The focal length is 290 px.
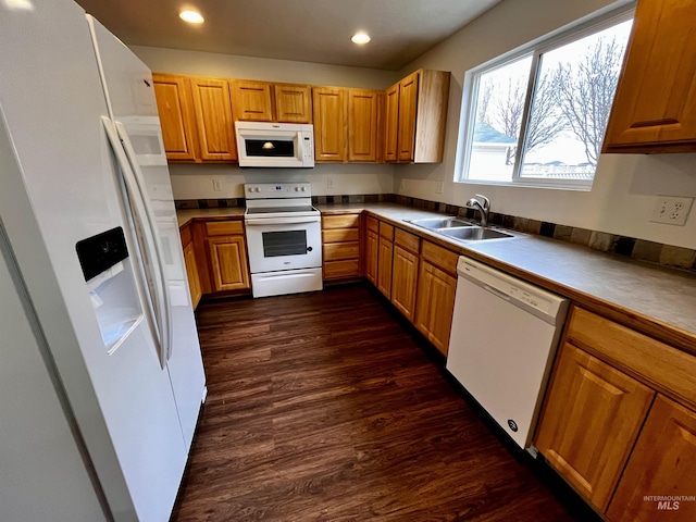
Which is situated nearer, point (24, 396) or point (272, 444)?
point (24, 396)

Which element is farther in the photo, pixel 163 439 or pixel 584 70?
pixel 584 70

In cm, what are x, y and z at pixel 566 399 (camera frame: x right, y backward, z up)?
(84, -110, -53)

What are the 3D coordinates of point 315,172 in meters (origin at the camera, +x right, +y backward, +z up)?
(-0.39, -3.46, 1.07)

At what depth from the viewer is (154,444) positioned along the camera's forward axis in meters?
0.99

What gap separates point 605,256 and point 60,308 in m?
2.09

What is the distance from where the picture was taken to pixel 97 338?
0.73m

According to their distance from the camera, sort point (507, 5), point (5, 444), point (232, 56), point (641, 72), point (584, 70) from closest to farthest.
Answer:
point (5, 444), point (641, 72), point (584, 70), point (507, 5), point (232, 56)

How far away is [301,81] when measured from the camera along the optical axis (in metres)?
3.15

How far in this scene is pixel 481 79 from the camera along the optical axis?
92.5 inches

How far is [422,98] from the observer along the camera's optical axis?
2527mm

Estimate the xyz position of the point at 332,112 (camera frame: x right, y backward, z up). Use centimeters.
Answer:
(-17, -304, 158)

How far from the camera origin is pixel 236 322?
101 inches

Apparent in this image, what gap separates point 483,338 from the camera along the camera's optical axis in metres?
1.47

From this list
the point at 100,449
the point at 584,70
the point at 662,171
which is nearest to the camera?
the point at 100,449

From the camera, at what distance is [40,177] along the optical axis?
0.60 metres

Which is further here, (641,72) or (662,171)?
(662,171)

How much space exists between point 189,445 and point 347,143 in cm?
294

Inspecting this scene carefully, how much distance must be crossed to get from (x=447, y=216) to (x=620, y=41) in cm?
141

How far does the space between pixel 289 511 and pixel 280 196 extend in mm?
2811

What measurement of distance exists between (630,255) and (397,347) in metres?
1.46

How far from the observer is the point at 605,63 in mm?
1524

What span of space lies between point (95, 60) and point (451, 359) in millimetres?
2027
